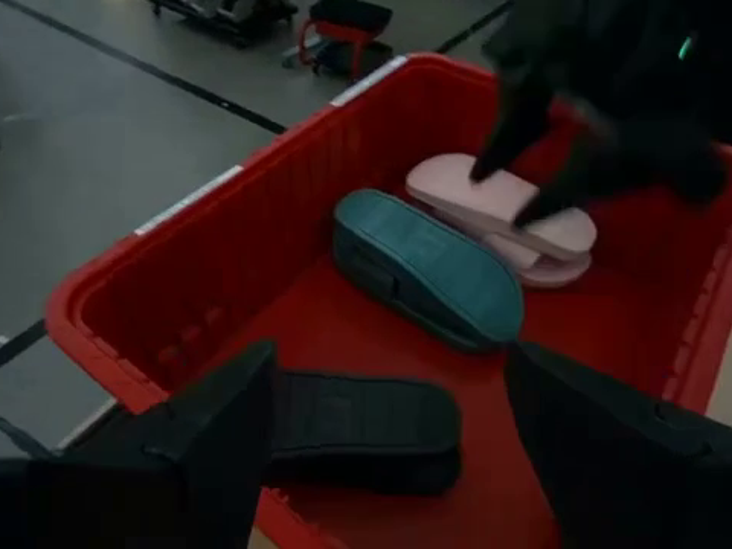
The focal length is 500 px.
Would the point at (130, 136) be more than 5 meters from the camera in this shot?
no
What distance separates the point at (269, 401) from the point at (92, 217) (m)?
roughly 2.27 meters
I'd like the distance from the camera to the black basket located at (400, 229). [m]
I can't tell, because I don't see any black basket.
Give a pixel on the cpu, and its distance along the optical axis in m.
I can't see the cpu here.
I need to know if the bin located at (162, 305) is closer than 0.9 meters to the camera.
yes
